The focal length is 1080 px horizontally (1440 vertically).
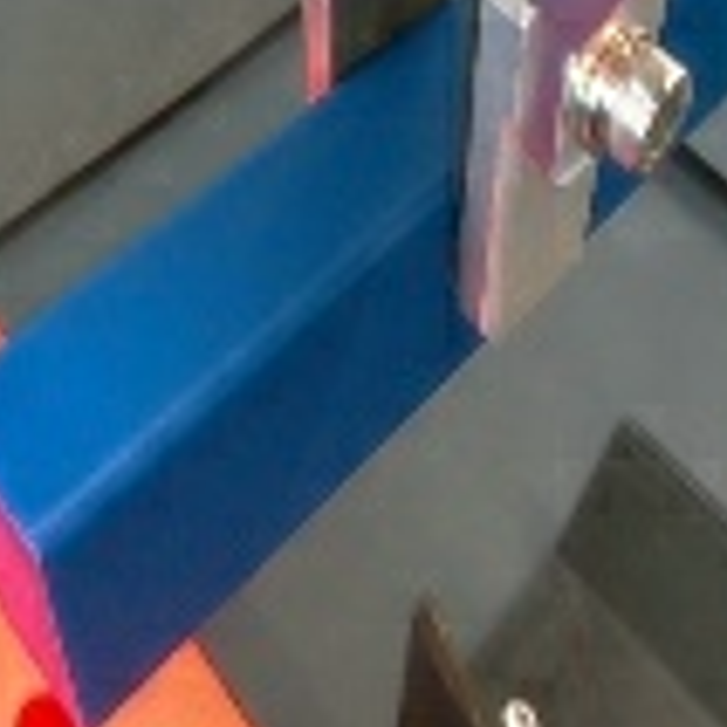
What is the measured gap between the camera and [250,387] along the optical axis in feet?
0.425

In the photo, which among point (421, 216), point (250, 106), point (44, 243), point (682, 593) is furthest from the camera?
point (250, 106)

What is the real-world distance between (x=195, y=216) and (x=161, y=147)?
0.995 feet

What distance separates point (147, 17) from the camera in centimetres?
42.6

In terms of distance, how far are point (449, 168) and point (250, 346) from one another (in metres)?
0.036

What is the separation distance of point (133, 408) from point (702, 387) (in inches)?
11.95

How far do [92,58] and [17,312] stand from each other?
8.1 cm

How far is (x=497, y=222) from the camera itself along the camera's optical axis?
0.444ft

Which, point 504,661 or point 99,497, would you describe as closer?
point 99,497

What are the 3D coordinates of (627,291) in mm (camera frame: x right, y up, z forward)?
(100, 20, 409)

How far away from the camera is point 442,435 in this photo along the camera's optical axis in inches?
14.71

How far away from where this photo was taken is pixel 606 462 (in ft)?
1.102

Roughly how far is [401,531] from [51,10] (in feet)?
0.647

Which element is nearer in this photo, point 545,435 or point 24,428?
point 24,428

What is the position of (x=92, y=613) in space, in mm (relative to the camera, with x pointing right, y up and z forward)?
(-32, -22, 126)

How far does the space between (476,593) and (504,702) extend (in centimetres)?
3.3

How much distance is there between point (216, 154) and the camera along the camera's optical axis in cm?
43.1

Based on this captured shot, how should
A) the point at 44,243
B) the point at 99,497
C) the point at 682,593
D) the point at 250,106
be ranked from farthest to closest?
the point at 250,106 → the point at 44,243 → the point at 682,593 → the point at 99,497

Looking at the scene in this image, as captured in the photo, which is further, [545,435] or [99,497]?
[545,435]

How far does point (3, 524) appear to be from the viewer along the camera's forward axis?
12.0cm

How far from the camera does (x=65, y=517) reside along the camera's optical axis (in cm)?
11.8

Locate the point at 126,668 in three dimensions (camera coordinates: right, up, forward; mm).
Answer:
(-30, -30, 137)

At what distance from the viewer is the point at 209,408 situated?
127 millimetres
